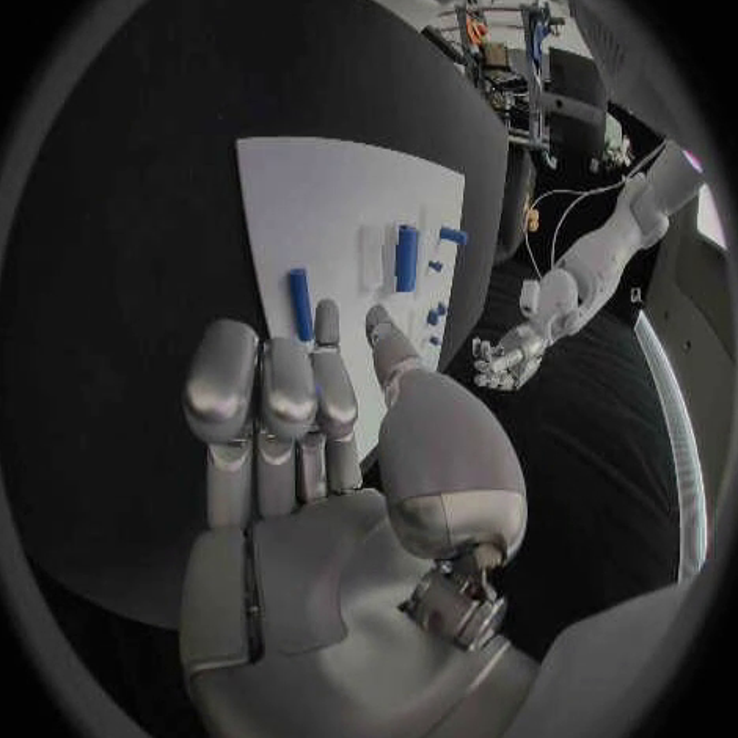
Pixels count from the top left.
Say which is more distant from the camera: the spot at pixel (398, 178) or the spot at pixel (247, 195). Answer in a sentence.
The spot at pixel (398, 178) is the more distant one.
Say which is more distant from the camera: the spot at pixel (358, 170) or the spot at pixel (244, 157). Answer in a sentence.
The spot at pixel (358, 170) is the more distant one.
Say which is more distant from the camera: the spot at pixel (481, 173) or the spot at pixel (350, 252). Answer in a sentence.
The spot at pixel (481, 173) is the more distant one.
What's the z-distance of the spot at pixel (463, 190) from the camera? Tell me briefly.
About 0.311 metres.
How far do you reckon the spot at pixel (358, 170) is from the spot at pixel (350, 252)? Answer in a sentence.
It comes to 0.062 metres.
